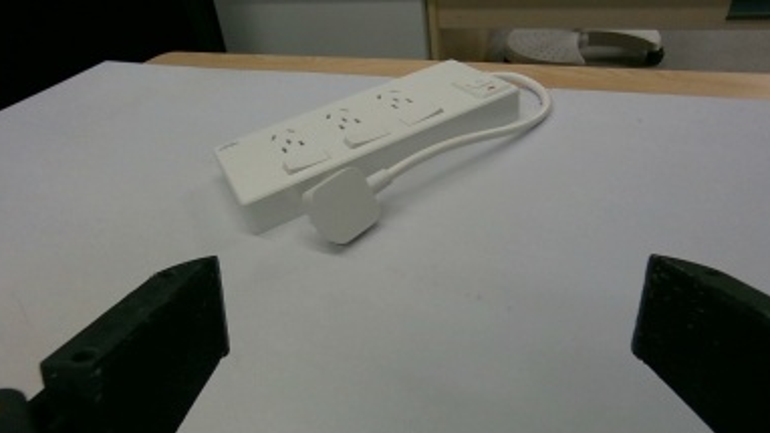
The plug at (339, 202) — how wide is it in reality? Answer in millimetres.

39 millimeters

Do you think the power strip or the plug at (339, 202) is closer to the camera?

The plug

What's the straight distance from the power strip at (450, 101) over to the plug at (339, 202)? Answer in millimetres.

131 millimeters

